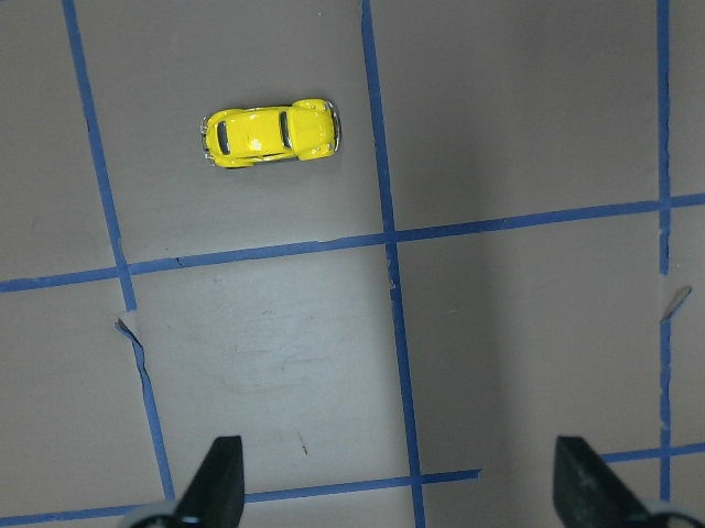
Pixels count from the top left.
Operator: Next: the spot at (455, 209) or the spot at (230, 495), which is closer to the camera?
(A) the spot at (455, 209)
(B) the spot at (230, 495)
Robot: (B) the spot at (230, 495)
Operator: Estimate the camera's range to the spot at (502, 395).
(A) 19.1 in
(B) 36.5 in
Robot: (A) 19.1 in
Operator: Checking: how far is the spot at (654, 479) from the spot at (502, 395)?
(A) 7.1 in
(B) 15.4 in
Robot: (A) 7.1 in
